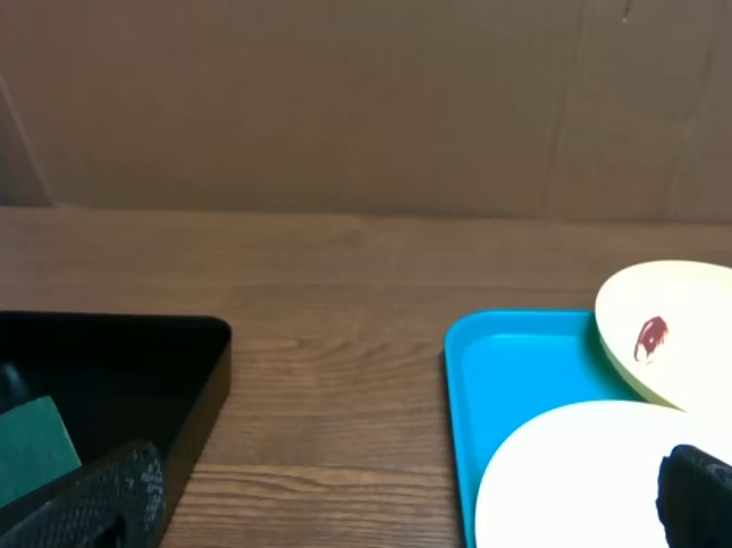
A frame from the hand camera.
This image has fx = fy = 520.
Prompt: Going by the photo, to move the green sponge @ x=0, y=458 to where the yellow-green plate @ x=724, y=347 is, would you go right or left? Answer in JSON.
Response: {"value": "right"}

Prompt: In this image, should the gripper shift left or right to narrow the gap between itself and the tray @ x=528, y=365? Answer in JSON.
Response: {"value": "right"}

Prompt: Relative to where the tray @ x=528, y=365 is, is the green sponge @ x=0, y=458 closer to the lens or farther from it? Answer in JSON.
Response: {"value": "closer"}

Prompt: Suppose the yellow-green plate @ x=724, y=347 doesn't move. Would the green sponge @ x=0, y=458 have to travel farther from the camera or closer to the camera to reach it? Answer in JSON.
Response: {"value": "farther"}

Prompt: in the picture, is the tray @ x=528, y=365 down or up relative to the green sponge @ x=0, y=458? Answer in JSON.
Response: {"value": "up"}

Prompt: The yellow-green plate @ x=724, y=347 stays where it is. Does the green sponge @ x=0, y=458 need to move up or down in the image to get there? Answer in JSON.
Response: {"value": "up"}

